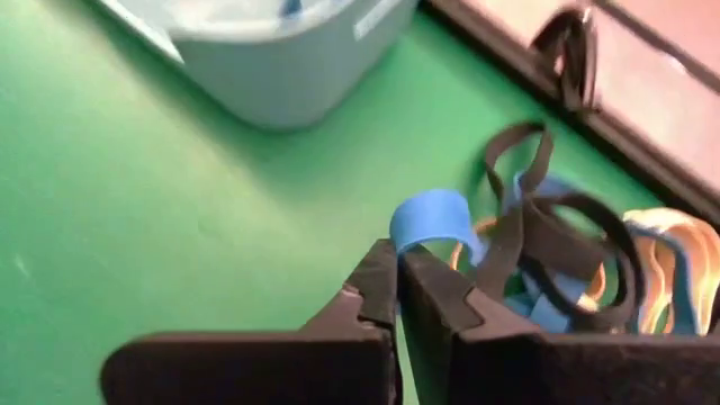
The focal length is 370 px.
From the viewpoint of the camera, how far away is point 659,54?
0.287 m

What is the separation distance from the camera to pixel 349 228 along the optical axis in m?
0.236

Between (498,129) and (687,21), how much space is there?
0.195 metres

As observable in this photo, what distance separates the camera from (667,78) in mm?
282

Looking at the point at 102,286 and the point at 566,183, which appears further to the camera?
the point at 566,183

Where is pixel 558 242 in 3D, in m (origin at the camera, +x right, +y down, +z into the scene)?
(0.113, 0.024, 0.206)

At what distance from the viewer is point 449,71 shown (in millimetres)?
270

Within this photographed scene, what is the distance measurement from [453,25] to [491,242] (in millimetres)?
163

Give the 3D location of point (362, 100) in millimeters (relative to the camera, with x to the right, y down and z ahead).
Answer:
(2, -71, 259)

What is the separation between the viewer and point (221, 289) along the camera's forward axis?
0.220 metres

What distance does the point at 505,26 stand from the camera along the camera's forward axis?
27.8cm

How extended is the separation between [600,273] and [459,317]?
20.1cm

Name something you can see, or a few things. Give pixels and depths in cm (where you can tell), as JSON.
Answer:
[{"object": "blue rubber band", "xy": [433, 217]}, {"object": "pale blue basket wall", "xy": [281, 68], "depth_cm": 15.9}]

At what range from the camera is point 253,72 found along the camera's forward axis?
158mm

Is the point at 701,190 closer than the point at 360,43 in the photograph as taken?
No

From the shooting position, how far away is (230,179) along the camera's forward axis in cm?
23.7

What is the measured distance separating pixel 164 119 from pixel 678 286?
1.134ft

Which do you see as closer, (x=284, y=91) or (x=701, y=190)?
(x=284, y=91)
